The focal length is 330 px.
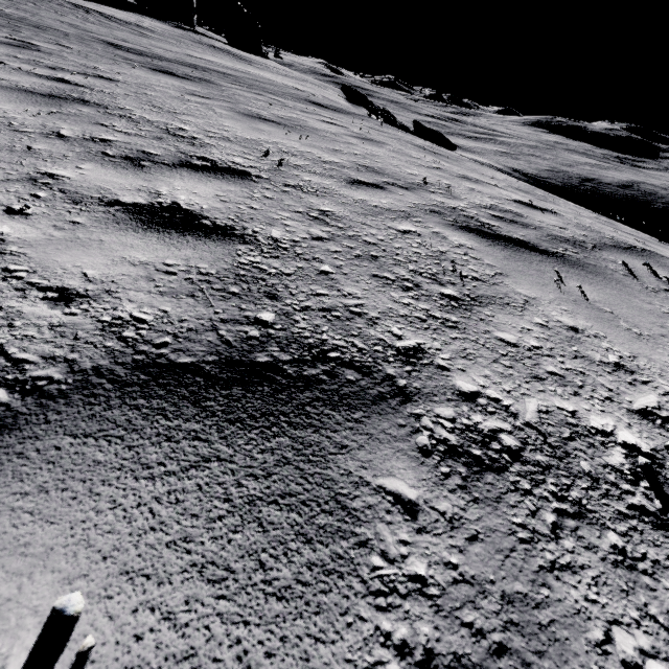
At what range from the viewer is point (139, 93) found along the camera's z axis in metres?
4.38

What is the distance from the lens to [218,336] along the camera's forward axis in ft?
3.49

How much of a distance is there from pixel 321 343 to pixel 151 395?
53cm

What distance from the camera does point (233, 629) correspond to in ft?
1.75

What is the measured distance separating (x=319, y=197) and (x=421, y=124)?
47.5ft

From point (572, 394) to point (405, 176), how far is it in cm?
332

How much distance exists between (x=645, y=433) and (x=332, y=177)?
9.32ft

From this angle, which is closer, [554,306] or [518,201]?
[554,306]

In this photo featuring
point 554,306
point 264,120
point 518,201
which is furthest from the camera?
point 264,120

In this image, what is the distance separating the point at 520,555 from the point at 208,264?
1.37 meters

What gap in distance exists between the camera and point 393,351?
1.19 metres

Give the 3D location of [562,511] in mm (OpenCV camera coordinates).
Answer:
(567, 440, 830)

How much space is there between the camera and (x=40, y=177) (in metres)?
1.71

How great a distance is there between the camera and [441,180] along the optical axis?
13.6 feet

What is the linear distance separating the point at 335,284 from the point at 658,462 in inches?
49.6

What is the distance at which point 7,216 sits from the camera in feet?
4.43

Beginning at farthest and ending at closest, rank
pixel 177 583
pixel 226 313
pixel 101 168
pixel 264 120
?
1. pixel 264 120
2. pixel 101 168
3. pixel 226 313
4. pixel 177 583

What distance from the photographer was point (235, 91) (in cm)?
721

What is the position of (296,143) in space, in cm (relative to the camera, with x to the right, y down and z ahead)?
(-45, -227, 398)

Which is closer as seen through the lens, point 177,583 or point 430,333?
point 177,583

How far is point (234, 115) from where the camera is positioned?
182 inches

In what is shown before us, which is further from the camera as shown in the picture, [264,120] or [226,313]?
[264,120]

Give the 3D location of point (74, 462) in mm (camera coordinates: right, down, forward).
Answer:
(-526, 259, 677)
